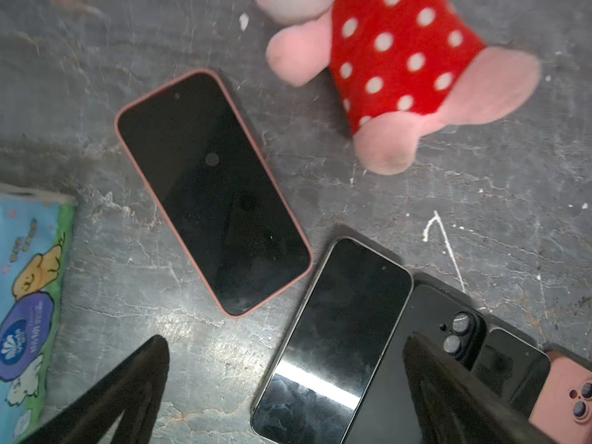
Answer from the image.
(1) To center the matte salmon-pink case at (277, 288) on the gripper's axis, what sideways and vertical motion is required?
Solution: Left by 0.7 cm; down by 3.7 cm
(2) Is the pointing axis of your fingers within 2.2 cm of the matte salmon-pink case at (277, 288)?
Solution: No
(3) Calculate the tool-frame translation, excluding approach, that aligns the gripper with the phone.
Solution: Left by 5.0 cm; up by 2.3 cm
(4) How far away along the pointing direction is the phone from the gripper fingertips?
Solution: 9.5 cm
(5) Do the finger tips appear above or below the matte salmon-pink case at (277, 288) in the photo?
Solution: Below
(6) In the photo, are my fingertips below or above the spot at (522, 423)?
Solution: Above
